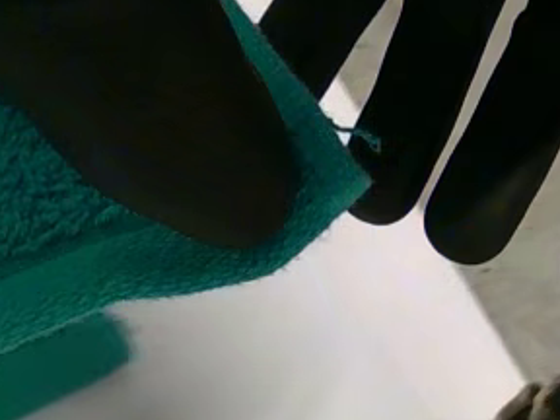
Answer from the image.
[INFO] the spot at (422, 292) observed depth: 45.0 centimeters.
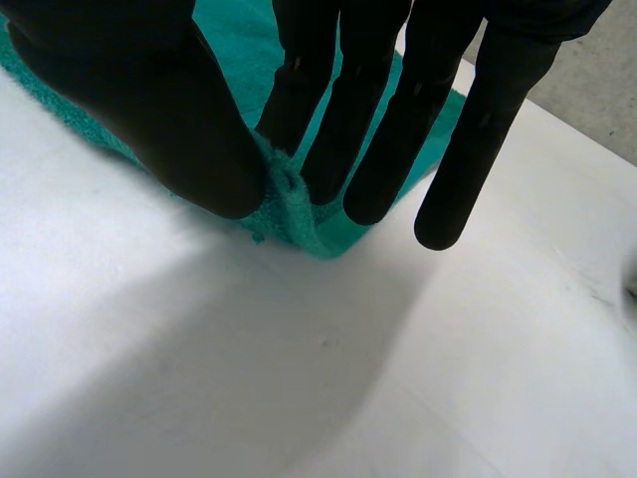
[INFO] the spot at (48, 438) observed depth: 10.4 centimeters.
